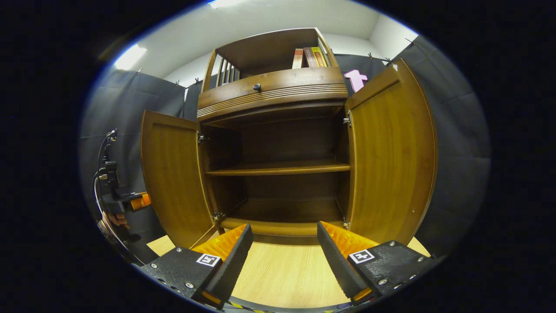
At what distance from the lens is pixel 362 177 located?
323 mm

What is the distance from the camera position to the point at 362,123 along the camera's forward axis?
11.52 inches

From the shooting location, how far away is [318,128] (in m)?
0.782

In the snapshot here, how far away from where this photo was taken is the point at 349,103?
343 millimetres

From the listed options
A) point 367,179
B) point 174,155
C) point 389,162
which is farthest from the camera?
point 174,155

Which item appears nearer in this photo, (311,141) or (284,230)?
(284,230)

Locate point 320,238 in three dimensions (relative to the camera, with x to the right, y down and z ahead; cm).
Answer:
(4.5, 9.6, 12.3)

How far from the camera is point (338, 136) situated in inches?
23.63

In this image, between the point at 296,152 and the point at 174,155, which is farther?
the point at 296,152

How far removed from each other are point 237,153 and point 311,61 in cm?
73.1

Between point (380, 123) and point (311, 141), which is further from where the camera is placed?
point (311, 141)

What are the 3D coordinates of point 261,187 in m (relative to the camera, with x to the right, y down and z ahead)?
(-0.120, 0.208, 0.919)

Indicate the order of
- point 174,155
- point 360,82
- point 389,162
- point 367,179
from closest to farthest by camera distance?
point 389,162, point 367,179, point 174,155, point 360,82

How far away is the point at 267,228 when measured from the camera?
55.3 cm

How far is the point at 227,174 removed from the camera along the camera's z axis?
50.6 cm

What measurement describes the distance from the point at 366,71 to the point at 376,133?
102.1cm

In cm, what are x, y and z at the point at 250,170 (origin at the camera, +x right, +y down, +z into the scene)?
(-10.6, 4.5, 50.6)

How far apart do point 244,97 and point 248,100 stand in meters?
0.024

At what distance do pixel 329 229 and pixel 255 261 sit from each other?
0.501m

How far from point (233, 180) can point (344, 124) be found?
0.672m

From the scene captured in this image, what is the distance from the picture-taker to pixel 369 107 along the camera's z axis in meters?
0.237

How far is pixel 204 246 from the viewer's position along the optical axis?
0.087 metres

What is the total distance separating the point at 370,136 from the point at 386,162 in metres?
0.088
